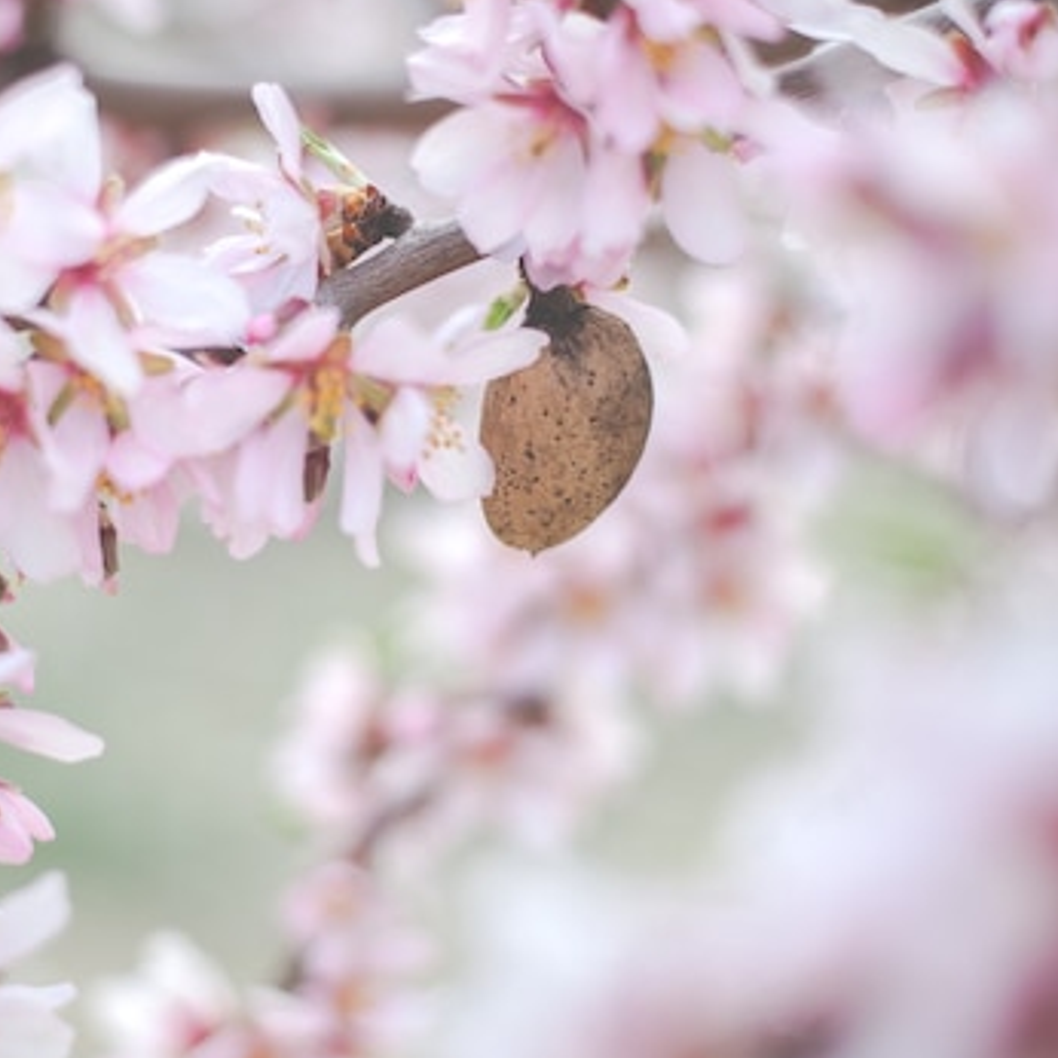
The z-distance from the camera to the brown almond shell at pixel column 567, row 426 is 318 millimeters.
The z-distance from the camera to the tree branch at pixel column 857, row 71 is 313 millimeters.
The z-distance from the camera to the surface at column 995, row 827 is 205 millimeters.
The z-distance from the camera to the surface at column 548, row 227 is 298 millimeters.
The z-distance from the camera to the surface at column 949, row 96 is 301 millimeters.
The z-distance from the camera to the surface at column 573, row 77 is 295 millimeters.
